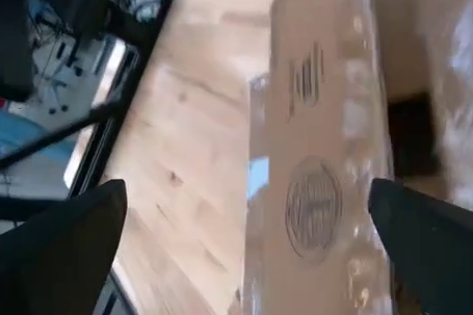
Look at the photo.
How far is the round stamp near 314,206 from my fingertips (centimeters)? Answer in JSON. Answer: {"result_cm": 8.8}
